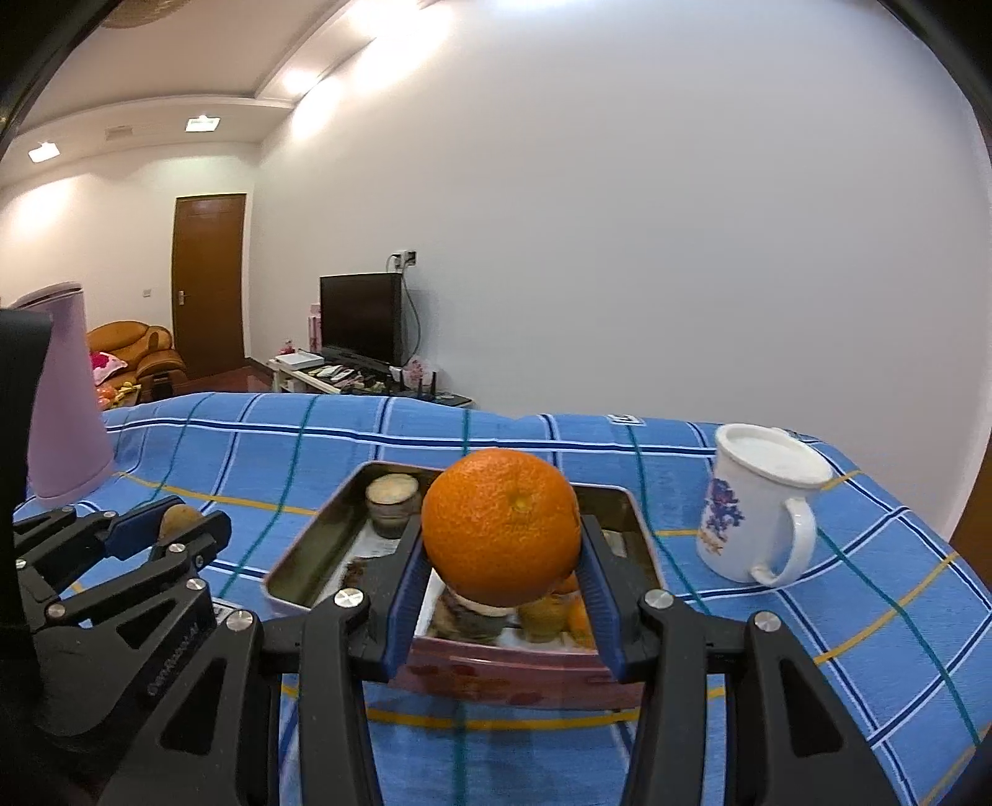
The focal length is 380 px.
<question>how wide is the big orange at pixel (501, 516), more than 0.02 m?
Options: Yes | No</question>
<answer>Yes</answer>
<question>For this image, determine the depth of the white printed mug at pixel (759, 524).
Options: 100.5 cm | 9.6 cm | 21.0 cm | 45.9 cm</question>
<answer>21.0 cm</answer>
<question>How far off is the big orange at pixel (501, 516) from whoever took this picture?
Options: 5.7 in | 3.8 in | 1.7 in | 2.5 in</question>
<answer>3.8 in</answer>
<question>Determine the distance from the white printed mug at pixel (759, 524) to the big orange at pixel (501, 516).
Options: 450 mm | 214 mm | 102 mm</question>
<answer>214 mm</answer>
